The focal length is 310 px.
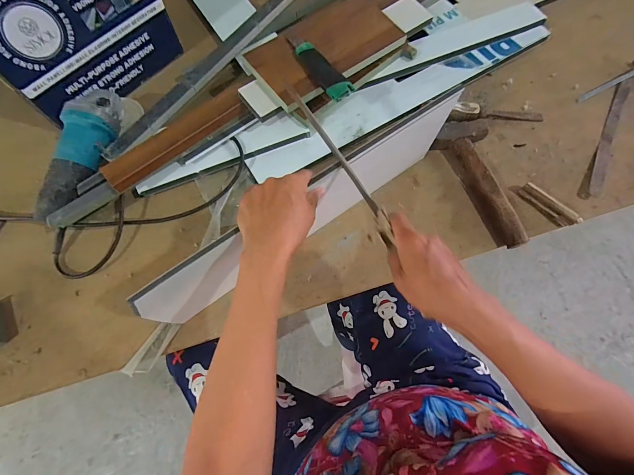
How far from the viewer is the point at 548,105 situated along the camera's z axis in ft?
1.955

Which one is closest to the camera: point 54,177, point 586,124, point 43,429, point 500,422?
point 500,422

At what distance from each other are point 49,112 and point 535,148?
2.815ft

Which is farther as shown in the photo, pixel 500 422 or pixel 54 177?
pixel 54 177

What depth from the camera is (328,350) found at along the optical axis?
3.113 ft

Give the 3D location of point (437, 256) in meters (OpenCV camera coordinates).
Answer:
(0.116, 0.019, 0.304)

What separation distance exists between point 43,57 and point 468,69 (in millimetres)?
721

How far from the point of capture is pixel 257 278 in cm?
29.9

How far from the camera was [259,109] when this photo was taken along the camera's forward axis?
0.509 meters

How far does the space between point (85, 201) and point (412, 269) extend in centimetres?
50.9

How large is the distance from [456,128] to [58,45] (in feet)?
2.171

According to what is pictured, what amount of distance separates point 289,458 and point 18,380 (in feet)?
1.296

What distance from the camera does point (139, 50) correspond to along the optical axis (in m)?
0.595

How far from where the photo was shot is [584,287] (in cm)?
103.4

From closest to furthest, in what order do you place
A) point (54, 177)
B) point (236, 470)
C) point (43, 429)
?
point (236, 470) → point (54, 177) → point (43, 429)

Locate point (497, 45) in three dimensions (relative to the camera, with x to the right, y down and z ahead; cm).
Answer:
(35.1, -37.3, 60.8)

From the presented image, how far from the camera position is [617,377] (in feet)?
2.966

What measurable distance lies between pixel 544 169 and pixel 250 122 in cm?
52.0

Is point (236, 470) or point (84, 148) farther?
point (84, 148)

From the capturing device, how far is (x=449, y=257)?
0.308 metres

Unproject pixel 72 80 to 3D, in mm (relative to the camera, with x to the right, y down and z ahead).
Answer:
(-420, -270, 538)

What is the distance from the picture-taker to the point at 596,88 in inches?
23.63

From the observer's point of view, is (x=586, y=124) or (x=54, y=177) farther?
(x=586, y=124)
